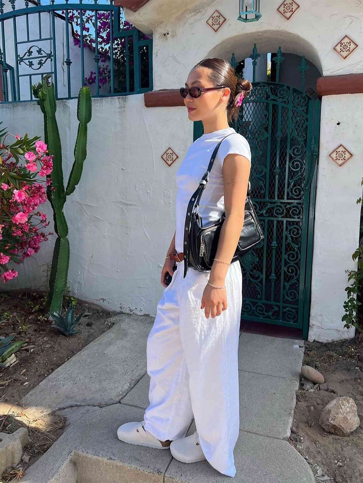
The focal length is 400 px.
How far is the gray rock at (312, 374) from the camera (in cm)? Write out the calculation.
Edge pixels: (301, 367), (324, 382)
Physical span ≈ 20.9 cm
Apparent span = √((324 - 301)² + (382 - 367)²) = 27 px
Distance from the camera = focal length · physical span / apparent span = 400 · 20.9 / 27 = 309.6 cm
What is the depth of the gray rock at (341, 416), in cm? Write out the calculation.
Edge pixels: (318, 421), (359, 421)
Physical span ≈ 25.5 cm
Apparent span = 359 - 318 = 41 px
Distance from the camera = focal length · physical span / apparent span = 400 · 25.5 / 41 = 248.8 cm
